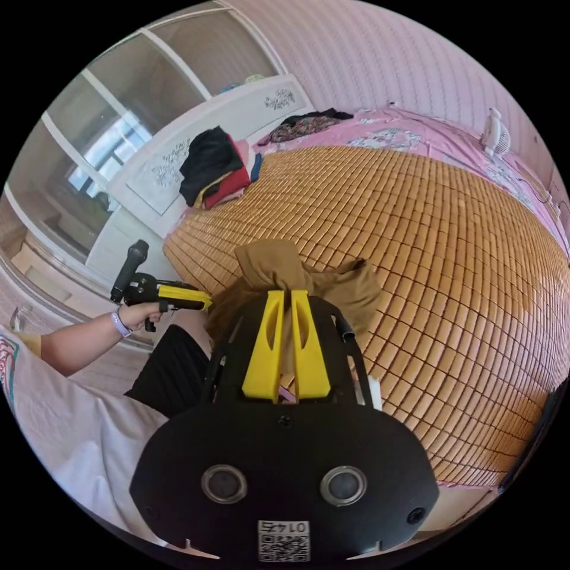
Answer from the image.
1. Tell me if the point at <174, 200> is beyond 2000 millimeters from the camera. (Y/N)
N
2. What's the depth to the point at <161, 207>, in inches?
34.7 inches
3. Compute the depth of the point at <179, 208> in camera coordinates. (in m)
0.973 meters
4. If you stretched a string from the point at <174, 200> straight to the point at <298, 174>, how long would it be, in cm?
92.3 centimeters
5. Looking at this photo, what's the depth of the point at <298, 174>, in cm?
58.7 centimeters
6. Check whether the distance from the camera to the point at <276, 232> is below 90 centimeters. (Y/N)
Y
